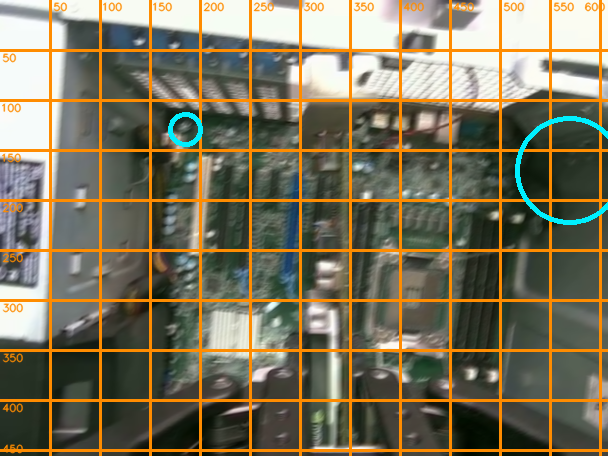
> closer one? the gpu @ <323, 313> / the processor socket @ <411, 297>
That would be the gpu.
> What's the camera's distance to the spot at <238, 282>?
About 33.9 centimeters from the camera.
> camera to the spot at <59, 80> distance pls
I'd estimate 18.7 centimeters.
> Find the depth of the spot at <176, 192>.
33.4 centimeters from the camera.
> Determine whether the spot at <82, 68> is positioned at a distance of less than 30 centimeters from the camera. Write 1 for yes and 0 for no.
1
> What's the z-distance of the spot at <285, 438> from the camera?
I'd say 7.6 centimeters.
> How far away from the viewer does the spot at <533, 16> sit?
I'd say 35.4 centimeters.
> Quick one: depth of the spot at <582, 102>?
The depth is 21.9 centimeters.
